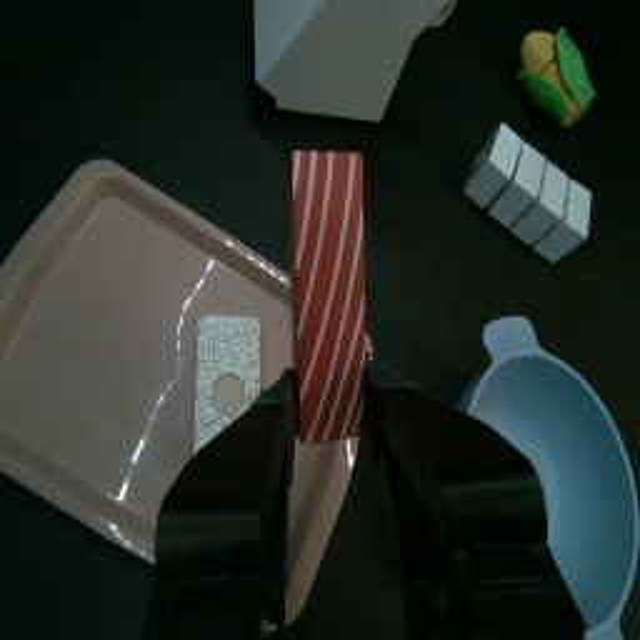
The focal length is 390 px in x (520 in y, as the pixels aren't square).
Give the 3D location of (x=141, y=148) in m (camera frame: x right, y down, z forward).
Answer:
(-0.128, -0.093, 0.276)

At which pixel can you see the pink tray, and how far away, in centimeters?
[88,263], 23.8 centimeters

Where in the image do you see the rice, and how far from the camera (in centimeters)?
[238, 378], 23.6 centimeters

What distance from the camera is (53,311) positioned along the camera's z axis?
22.6 centimetres

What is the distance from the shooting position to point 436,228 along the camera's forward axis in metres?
0.322

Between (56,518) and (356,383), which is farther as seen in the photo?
(56,518)

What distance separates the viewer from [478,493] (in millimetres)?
73

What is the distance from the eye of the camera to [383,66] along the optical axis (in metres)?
0.292

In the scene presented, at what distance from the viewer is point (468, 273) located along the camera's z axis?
0.318m

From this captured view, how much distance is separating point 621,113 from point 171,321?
0.494 m

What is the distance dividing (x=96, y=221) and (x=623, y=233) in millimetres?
458

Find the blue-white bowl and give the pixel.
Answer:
[571, 453]

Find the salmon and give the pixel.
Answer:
(331,253)

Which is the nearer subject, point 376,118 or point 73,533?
point 73,533

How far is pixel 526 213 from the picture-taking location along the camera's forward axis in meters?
0.325

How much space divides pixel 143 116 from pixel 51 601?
23.6cm

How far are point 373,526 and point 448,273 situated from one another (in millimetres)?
158

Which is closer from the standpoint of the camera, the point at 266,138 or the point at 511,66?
the point at 266,138

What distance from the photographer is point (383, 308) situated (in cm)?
28.6

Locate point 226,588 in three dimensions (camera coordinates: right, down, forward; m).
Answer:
(-0.017, 0.036, 0.070)

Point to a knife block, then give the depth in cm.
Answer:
(348,58), 28.5 cm

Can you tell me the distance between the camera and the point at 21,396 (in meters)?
0.211
